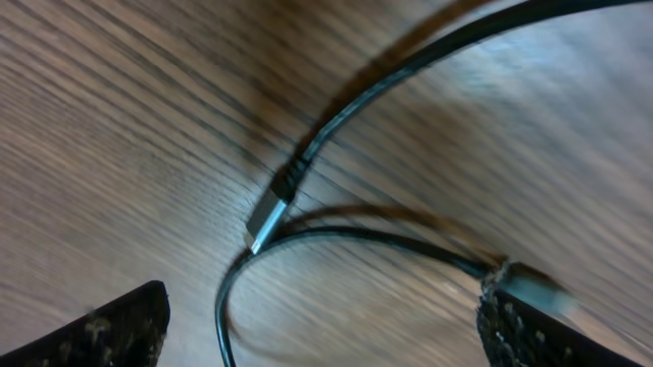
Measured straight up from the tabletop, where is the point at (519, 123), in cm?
0.0 centimeters

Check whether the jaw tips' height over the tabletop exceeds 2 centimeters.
yes

